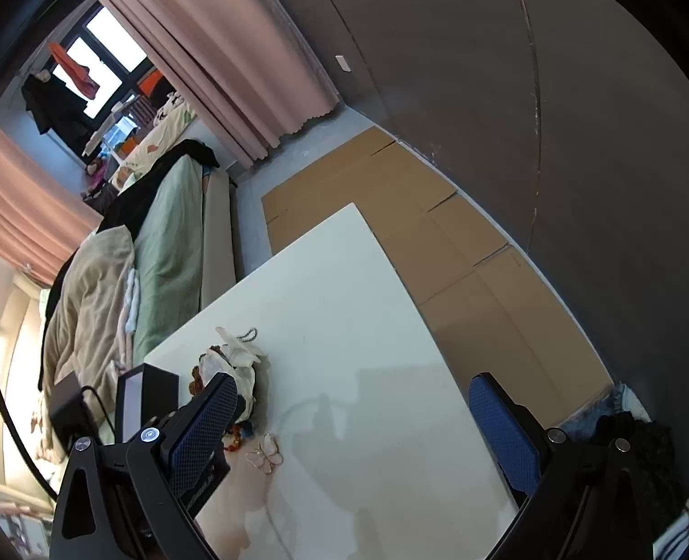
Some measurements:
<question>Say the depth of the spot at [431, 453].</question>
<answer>The estimated depth of the spot at [431, 453] from the camera is 15.9cm.</answer>
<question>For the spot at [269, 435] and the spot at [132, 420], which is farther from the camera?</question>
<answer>Between the spot at [269, 435] and the spot at [132, 420], the one lying at greater depth is the spot at [132, 420].</answer>
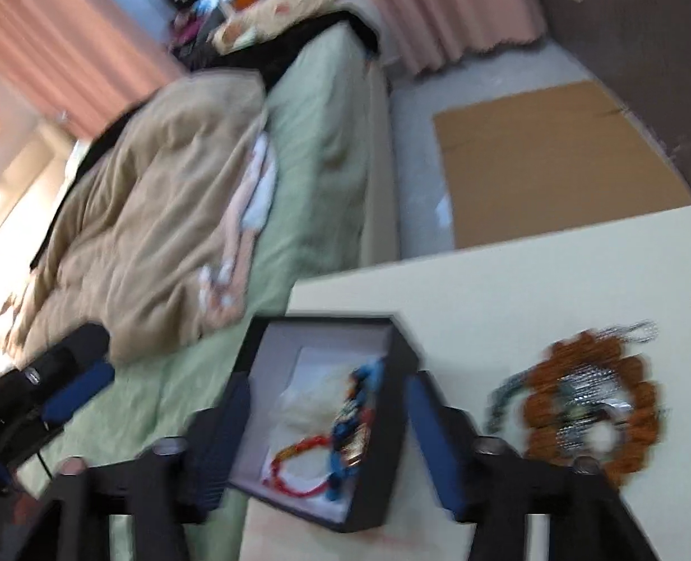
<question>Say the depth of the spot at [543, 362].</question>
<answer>The estimated depth of the spot at [543, 362] from the camera is 15.7cm.</answer>
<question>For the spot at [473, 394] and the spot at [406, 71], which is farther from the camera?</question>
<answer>Between the spot at [473, 394] and the spot at [406, 71], the one lying at greater depth is the spot at [406, 71].</answer>
